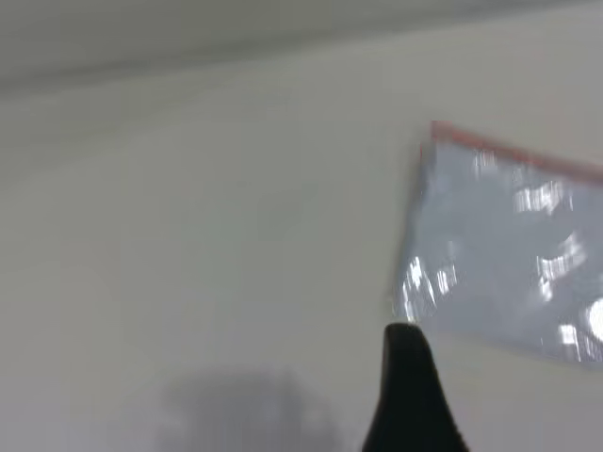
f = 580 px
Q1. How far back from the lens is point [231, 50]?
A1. Approximately 65.7 cm.

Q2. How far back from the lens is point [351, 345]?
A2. Approximately 62.6 cm.

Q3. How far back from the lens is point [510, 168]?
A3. Approximately 65.7 cm.

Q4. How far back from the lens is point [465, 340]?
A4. Approximately 63.1 cm.

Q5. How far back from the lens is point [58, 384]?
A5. Approximately 60.0 cm.

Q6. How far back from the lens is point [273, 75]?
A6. Approximately 68.6 cm.

